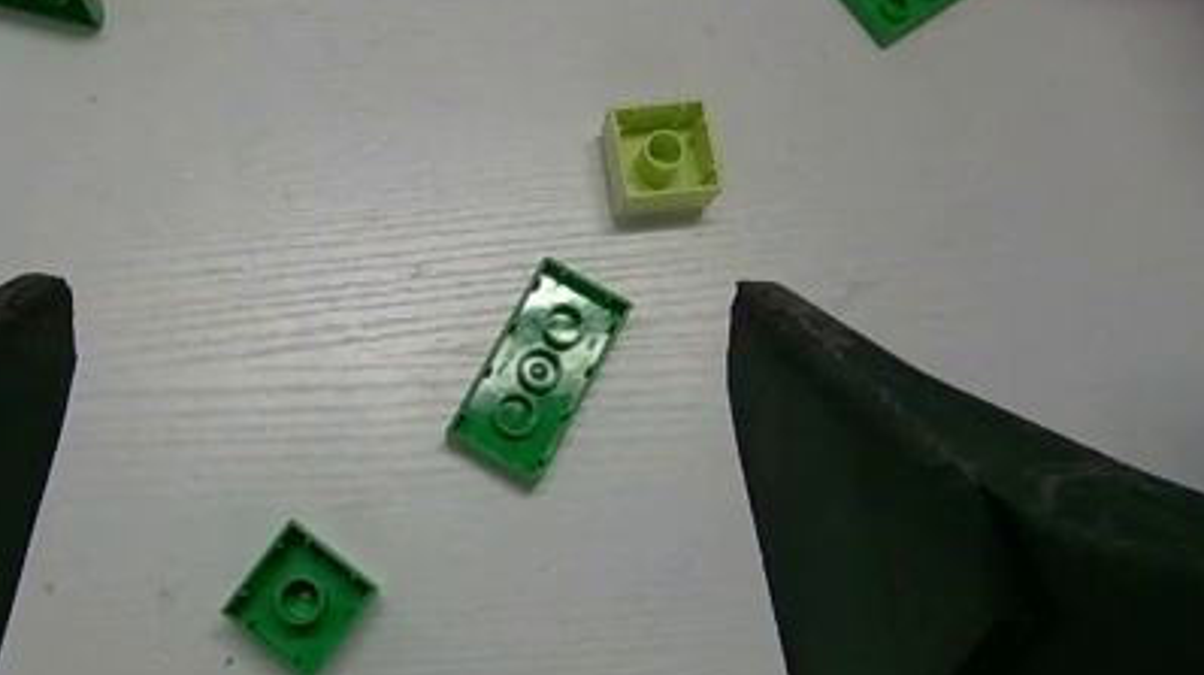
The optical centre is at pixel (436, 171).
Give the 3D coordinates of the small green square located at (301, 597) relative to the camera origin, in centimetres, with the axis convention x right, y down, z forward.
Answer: (-3.9, 12.2, 34.0)
